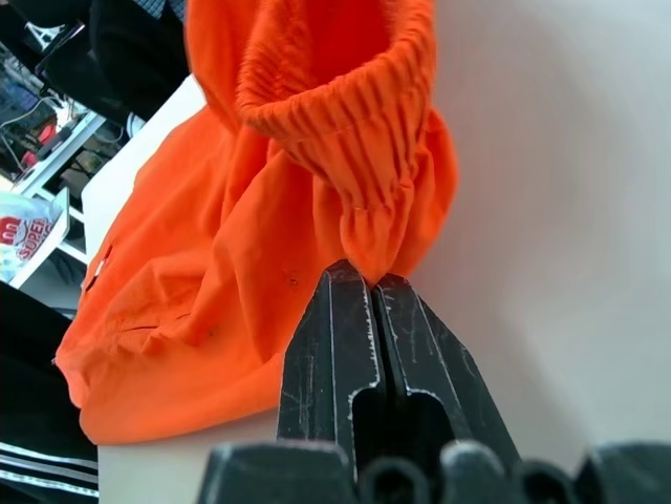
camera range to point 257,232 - 5.0 inches.
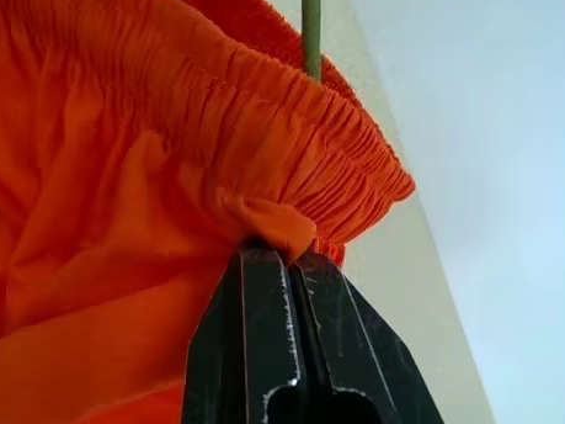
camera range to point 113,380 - 3.7 inches.
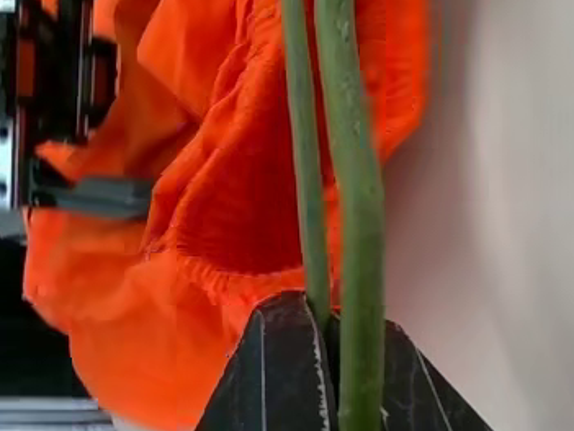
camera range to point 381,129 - 5.9 inches.
